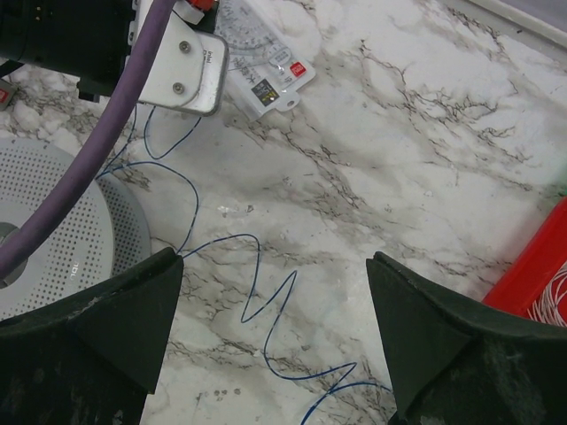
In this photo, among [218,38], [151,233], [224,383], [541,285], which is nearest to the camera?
[218,38]

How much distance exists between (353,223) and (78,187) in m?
0.258

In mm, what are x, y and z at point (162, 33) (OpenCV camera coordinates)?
(-41, -60, 114)

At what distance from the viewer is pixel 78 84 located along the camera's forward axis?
262mm

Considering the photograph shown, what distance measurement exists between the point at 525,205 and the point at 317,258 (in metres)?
0.198

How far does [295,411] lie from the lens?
304 mm

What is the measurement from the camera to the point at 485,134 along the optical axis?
330mm

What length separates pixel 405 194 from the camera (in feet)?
1.072

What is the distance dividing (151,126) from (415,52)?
27.9 centimetres

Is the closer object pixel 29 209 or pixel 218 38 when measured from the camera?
pixel 218 38

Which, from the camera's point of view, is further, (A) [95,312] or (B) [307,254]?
(B) [307,254]

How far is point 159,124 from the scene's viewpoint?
14.04 inches

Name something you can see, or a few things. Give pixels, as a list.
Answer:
- zigzag cable (264, 307)

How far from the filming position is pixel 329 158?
33.8 centimetres

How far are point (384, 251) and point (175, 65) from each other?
0.234 m

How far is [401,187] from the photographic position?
0.328m

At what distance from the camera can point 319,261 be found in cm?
32.3

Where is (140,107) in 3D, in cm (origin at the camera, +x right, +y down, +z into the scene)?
(-15.3, -11.2, 36.1)
